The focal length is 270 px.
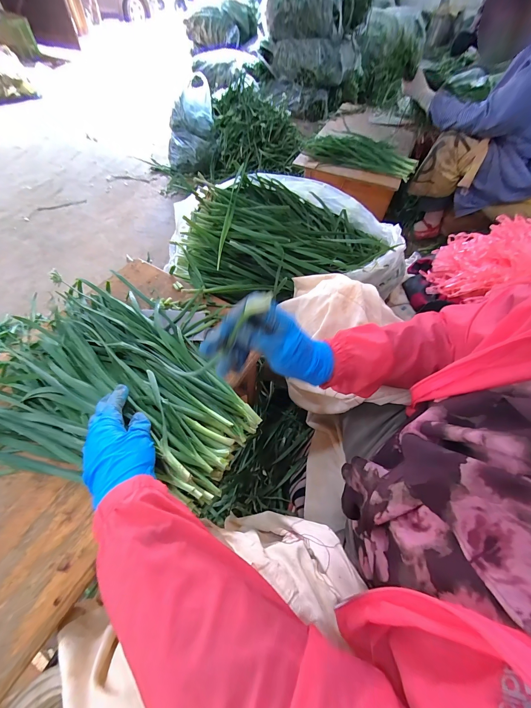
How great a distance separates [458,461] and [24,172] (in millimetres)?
2381

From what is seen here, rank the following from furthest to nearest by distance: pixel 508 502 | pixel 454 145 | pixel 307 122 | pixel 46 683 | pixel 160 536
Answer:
pixel 307 122 > pixel 454 145 > pixel 46 683 > pixel 160 536 > pixel 508 502

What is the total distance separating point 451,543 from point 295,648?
13.7 centimetres

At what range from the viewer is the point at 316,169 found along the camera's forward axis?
1165mm

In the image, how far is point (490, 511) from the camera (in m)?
0.183

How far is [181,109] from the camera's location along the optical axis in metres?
1.436

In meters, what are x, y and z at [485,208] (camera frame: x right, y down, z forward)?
(0.993, -0.656, 1.233)

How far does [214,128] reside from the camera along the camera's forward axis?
1.511m

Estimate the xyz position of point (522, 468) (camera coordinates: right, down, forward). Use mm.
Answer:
(164, 73, 174)

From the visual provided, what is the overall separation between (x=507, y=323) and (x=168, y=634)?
35.9cm

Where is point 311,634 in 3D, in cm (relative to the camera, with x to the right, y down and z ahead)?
(3.7, 22.3, 21.7)

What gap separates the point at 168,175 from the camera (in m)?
1.603

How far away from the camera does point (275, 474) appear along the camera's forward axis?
66.9 centimetres

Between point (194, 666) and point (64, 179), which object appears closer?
point (194, 666)

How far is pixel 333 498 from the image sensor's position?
487 millimetres

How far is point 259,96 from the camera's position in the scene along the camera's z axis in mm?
1445

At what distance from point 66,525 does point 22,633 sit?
10.1 centimetres

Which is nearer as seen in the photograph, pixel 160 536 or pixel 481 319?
pixel 160 536

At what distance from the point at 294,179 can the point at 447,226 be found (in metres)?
1.091

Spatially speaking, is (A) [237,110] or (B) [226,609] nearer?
(B) [226,609]

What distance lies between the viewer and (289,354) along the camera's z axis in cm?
29.6

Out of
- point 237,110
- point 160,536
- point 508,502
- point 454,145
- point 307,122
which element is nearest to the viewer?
point 508,502

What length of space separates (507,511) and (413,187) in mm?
1453
